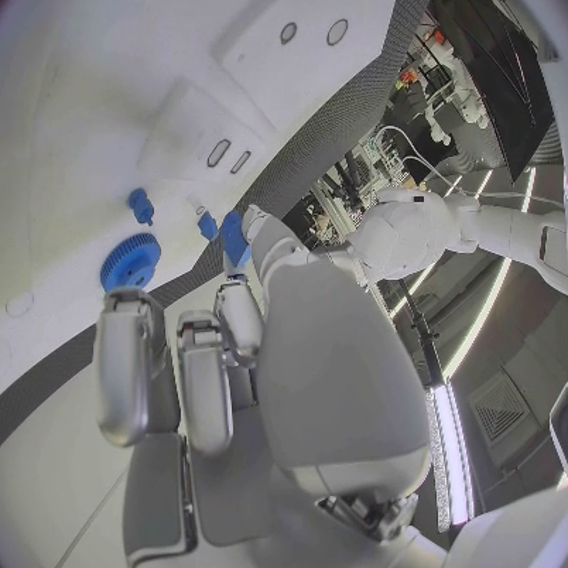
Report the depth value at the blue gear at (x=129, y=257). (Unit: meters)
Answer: 0.128 m
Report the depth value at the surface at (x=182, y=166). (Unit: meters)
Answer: 0.117 m
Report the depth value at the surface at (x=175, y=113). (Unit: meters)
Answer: 0.081 m
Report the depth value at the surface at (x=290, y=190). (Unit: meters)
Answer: 0.438 m
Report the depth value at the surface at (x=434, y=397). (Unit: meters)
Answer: 0.472 m
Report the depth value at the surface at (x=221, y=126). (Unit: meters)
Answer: 0.116 m
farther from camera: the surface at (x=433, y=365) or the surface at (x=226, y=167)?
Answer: The surface at (x=433, y=365)
